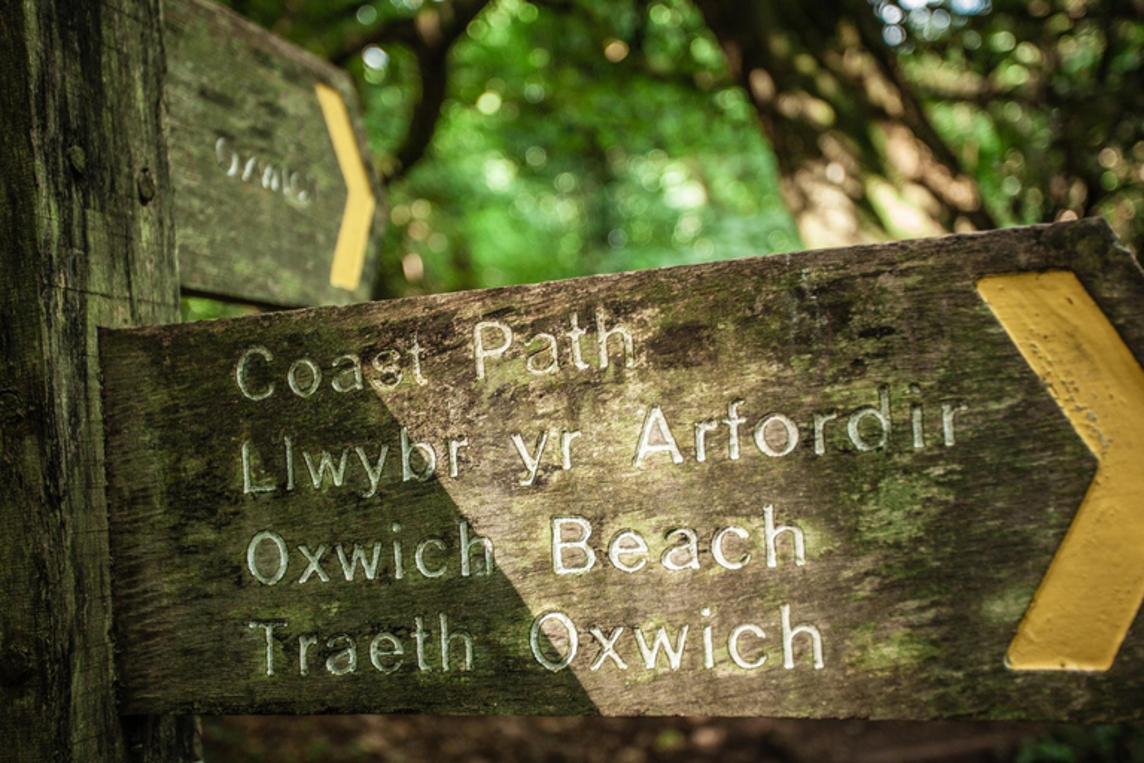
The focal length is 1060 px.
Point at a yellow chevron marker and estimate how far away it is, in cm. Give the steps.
Pixel: (353, 192)
Edge pixels: (337, 91), (356, 286)
Apparent size = sqrt((356 - 337)^2 + (286 - 91)^2) = 196 px
Actual size: about 11.0 cm
Depth = focal length * actual size / apparent size = 1060 * 11.0 / 196 = 59.5 cm
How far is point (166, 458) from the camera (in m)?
0.413
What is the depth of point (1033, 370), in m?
0.364
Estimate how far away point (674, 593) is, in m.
0.382
